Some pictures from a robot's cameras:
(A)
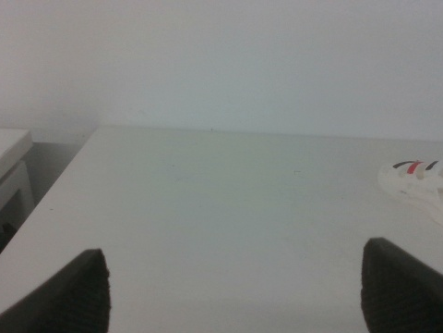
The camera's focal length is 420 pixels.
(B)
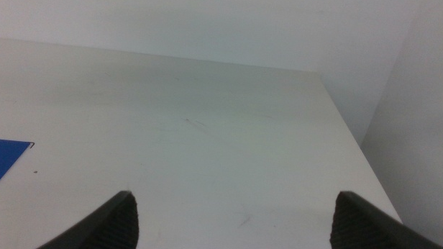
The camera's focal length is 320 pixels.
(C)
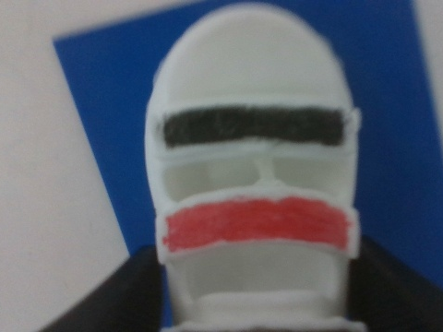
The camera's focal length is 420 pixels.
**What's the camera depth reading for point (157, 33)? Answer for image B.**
0.603 m

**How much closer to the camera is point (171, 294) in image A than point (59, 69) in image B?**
0.175 m

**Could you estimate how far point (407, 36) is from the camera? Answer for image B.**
0.600 m

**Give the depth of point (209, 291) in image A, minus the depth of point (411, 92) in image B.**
-0.215 m

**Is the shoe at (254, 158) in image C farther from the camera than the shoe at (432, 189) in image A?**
No

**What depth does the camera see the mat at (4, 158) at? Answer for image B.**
0.337 m

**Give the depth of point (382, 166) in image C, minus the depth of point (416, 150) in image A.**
-0.509 m

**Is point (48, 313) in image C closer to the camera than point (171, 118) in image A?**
Yes

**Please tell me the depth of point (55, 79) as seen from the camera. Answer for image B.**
0.497 m

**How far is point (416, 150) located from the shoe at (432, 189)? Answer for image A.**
0.195 m

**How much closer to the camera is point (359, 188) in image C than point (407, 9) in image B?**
0.450 m

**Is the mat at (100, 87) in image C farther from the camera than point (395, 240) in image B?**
Yes

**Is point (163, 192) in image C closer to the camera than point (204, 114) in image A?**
Yes

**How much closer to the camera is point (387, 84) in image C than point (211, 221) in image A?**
0.328 m

